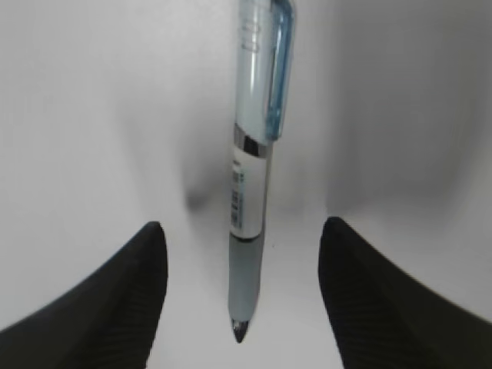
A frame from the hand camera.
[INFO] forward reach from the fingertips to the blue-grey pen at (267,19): 0.011m.
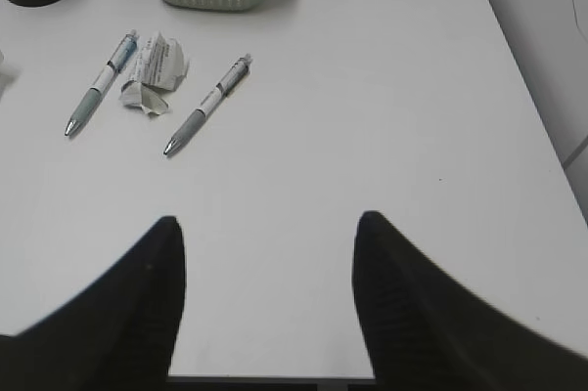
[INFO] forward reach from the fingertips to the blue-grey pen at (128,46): 0.397m.
